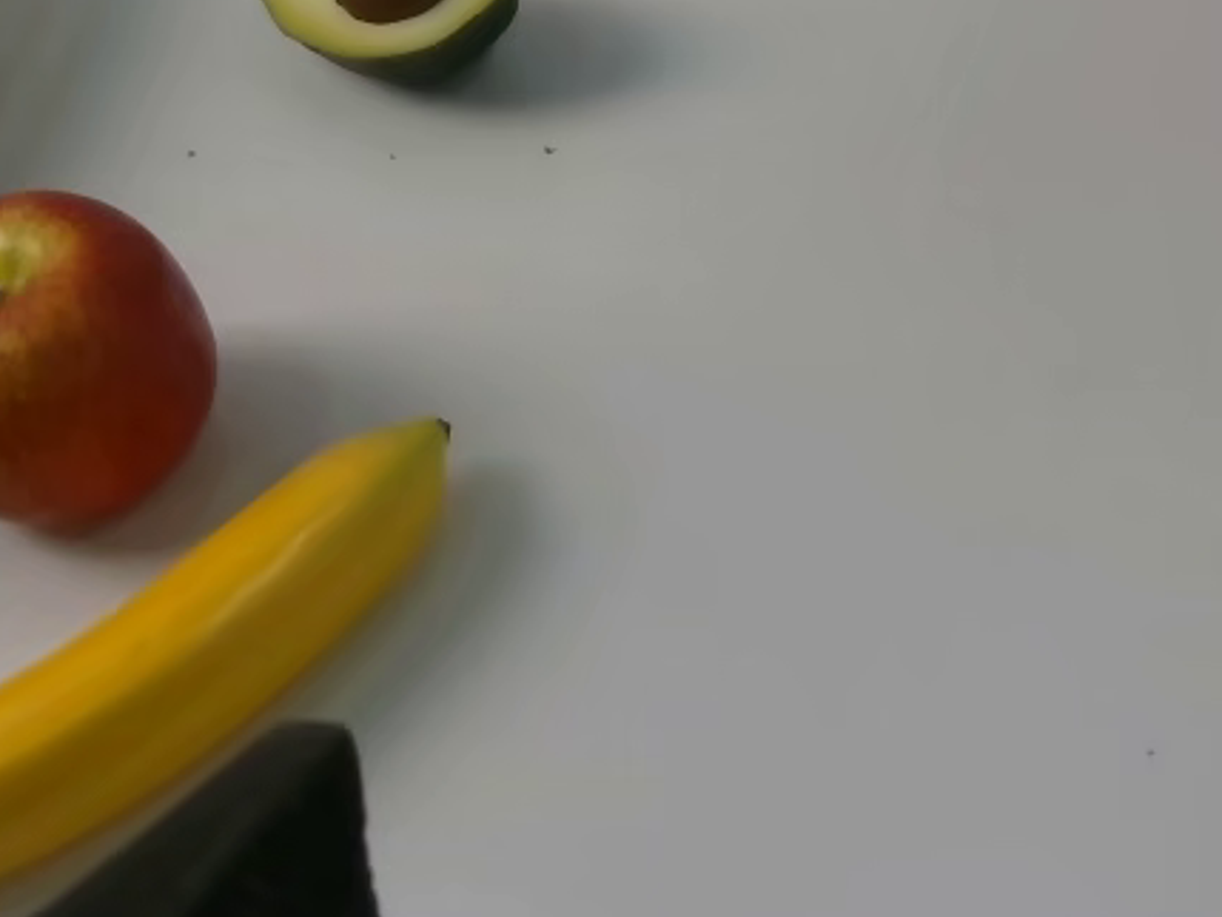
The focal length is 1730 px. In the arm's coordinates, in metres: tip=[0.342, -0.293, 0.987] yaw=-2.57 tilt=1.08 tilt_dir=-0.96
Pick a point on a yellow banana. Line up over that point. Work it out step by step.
Yellow banana: at (178, 645)
Spot straight below the gripper: below the picture
Offset right in the picture ≈ -0.159 m
Offset up in the picture ≈ 0.141 m
Picture right, in the arm's axes = (cos(yaw), sin(yaw)) = (cos(-2.57), sin(-2.57)) = (-0.841, -0.541)
Picture up, in the arm's axes = (-sin(yaw), cos(yaw)) = (0.541, -0.841)
Move = offset right × picture right + offset up × picture up = -0.159 × (-0.841, -0.541) + 0.141 × (0.541, -0.841) = (0.210, -0.033) m
Target = tip + move = (0.342, -0.293) + (0.210, -0.033) = (0.552, -0.326) m
Distance to move = √(0.210² + (-0.033)²) = 0.213 m
Lined up to begin with (within 0.02 m)? 0.213 ≥ 0.02, so no
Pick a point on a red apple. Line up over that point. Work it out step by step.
Red apple: at (61, 357)
Spot straight below the gripper: below the picture
Offset right in the picture ≈ -0.192 m
Offset up in the picture ≈ 0.203 m
Picture right, in the arm's axes = (cos(yaw), sin(yaw)) = (cos(-2.57), sin(-2.57)) = (-0.841, -0.541)
Picture up, in the arm's axes = (-sin(yaw), cos(yaw)) = (0.541, -0.841)
Move = offset right × picture right + offset up × picture up = -0.192 × (-0.841, -0.541) + 0.203 × (0.541, -0.841) = (0.271, -0.067) m
Target = tip + move = (0.342, -0.293) + (0.271, -0.067) = (0.613, -0.360) m
Distance to move = √(0.271² + (-0.067)²) = 0.279 m
Lined up to begin with (within 0.02 m)? 0.279 ≥ 0.02, so no
